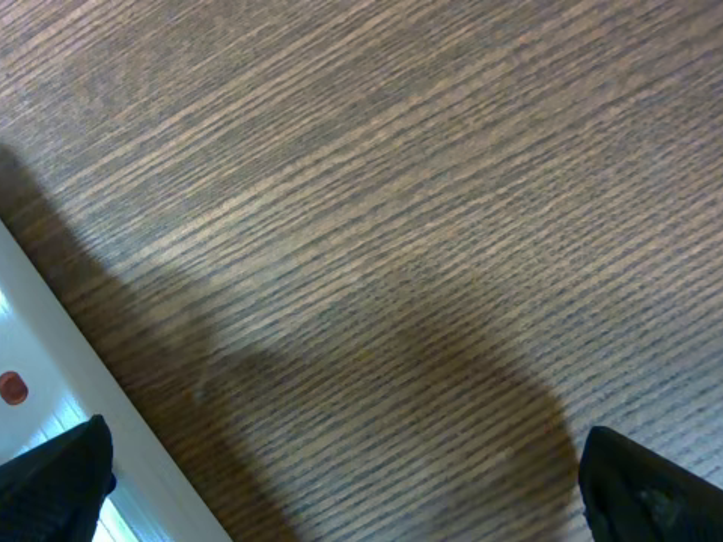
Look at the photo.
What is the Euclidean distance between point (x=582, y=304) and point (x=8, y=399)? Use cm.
12.4
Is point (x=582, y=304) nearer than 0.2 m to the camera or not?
yep
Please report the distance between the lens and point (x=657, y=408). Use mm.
102
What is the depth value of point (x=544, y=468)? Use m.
0.104
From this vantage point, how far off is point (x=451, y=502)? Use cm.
10.6
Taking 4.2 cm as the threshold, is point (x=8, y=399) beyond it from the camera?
yep
